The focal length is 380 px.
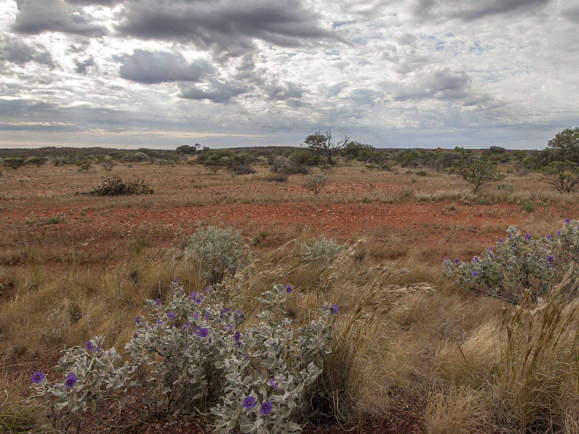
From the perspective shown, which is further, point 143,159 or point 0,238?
point 143,159

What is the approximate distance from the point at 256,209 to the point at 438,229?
610cm

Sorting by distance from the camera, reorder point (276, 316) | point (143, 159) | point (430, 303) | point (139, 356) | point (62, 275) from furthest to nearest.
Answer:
point (143, 159) → point (62, 275) → point (430, 303) → point (276, 316) → point (139, 356)

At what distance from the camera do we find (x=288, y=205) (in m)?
13.9

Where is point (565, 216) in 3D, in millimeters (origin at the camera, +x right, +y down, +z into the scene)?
(8896, -7, 11228)

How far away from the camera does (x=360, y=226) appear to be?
398 inches

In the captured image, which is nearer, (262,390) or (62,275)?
(262,390)

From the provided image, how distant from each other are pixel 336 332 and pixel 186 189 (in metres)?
17.9

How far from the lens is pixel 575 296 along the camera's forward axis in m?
3.60

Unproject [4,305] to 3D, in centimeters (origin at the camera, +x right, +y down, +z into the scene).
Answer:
(-338, 106, 498)

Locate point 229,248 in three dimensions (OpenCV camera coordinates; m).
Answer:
(-0.93, 0.50, 6.20)

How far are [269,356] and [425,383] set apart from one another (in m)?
1.33

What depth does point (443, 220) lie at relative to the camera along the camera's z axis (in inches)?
435

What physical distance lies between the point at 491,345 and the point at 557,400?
0.78 metres

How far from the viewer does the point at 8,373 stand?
333cm

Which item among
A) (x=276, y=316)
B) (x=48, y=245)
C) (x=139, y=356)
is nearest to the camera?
(x=139, y=356)

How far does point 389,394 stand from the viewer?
2610mm

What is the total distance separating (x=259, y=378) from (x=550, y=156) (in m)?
43.6

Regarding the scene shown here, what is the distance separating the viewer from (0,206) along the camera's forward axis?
14.1m

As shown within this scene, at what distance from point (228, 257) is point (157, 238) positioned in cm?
389

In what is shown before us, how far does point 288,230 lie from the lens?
9.44 m

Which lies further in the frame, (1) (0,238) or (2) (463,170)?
(2) (463,170)

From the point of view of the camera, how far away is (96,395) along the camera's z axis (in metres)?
2.26
